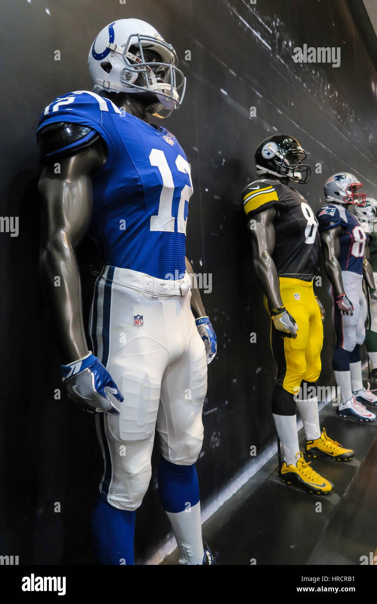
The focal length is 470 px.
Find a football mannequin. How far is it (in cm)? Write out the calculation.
Pixel: (130, 285)
Edges: (105, 27), (130, 560)
Span in pixels = √((130 - 105)² + (560 - 27)²) = 534 px
Real span ≈ 170.3 cm
Depth = focal length · real span / span in pixels = 470 · 170.3 / 534 = 149.9 cm
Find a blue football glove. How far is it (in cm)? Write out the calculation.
Pixel: (91, 385)
Edges: (70, 363), (119, 414)
Span in pixels = √((119 - 70)² + (414 - 363)²) = 71 px
Real span ≈ 19.2 cm
Depth = focal length · real span / span in pixels = 470 · 19.2 / 71 = 127.1 cm
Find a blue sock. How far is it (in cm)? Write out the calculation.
Pixel: (112, 534)
Edges: (100, 496), (119, 564)
Span in pixels = √((119 - 100)² + (564 - 496)²) = 71 px
Real span ≈ 22.1 cm
Depth = focal length · real span / span in pixels = 470 · 22.1 / 71 = 146.3 cm
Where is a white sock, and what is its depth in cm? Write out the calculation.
Pixel: (188, 534)
Edges: (184, 509), (192, 565)
Span in pixels = √((192 - 184)² + (565 - 509)²) = 57 px
Real span ≈ 20.7 cm
Depth = focal length · real span / span in pixels = 470 · 20.7 / 57 = 170.7 cm
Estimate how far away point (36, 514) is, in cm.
154.3
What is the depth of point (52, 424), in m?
1.62
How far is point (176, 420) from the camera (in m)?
1.64
